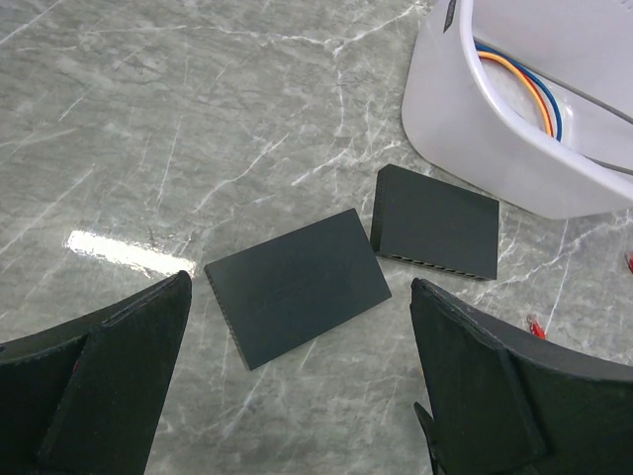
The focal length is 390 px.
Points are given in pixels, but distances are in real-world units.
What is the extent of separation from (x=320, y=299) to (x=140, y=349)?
266 millimetres

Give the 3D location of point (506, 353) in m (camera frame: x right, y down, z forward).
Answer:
(0.039, 0.023, 0.079)

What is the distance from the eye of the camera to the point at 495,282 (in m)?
0.479

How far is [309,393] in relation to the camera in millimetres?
369

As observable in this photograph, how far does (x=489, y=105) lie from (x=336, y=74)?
0.191 meters

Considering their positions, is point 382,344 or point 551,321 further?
point 551,321

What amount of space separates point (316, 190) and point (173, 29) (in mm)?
219

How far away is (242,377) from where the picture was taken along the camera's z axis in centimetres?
35.0

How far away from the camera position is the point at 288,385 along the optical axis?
364 mm

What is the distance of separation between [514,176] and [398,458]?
32.4cm

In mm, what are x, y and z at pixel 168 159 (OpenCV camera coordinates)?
(-138, -76, 363)

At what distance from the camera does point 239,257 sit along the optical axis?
34.5 cm

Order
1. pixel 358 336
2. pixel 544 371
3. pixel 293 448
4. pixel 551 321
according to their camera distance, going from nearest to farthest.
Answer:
pixel 544 371, pixel 293 448, pixel 358 336, pixel 551 321

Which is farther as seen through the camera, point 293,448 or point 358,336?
point 358,336

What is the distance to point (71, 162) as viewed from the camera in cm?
33.3

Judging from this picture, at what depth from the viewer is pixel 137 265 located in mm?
336

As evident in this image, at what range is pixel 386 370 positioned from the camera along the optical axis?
15.87 inches

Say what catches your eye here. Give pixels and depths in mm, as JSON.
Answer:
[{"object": "white tub", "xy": [435, 108], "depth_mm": 399}]
